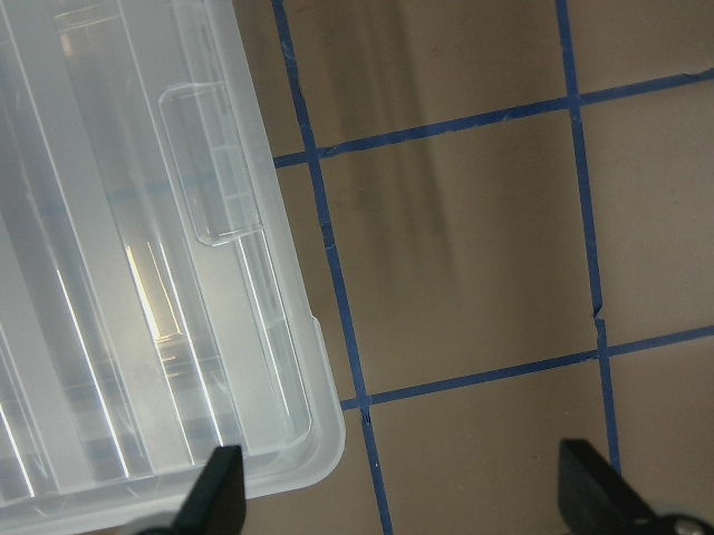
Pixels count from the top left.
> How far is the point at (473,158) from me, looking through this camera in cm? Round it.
46 cm, roughly.
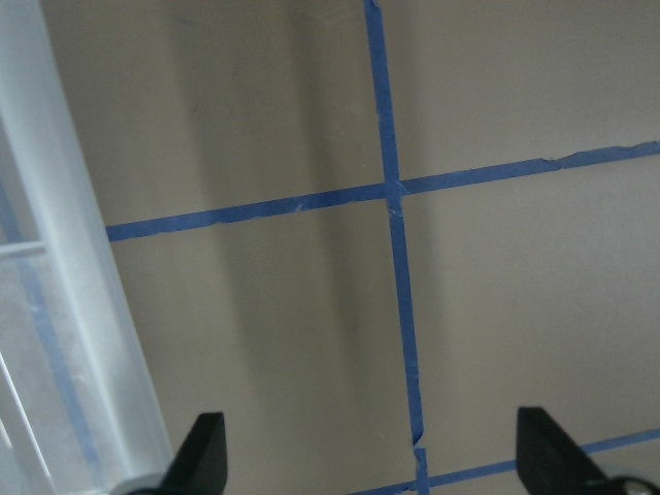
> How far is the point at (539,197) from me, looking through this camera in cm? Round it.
33 cm, roughly.
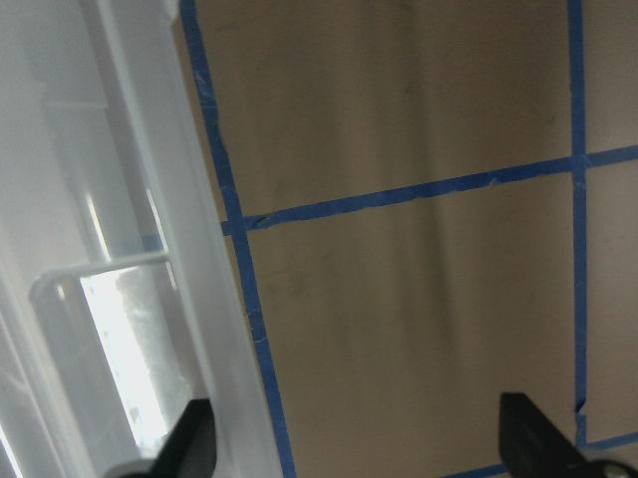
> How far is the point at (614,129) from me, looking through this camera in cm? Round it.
31 cm, roughly.
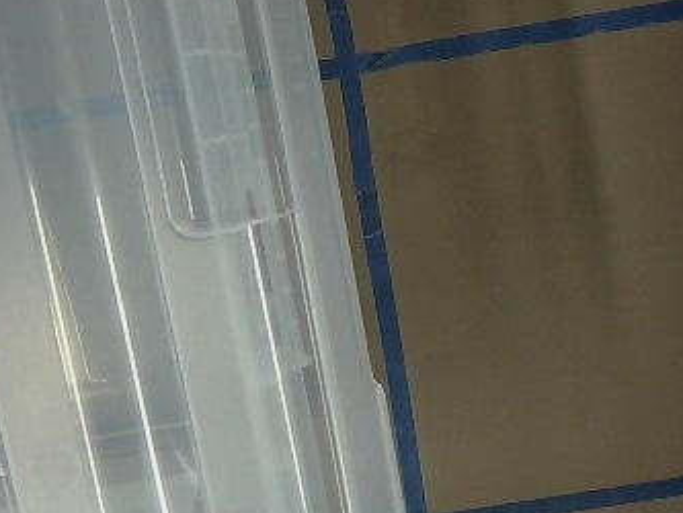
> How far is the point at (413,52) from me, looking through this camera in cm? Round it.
46 cm, roughly.
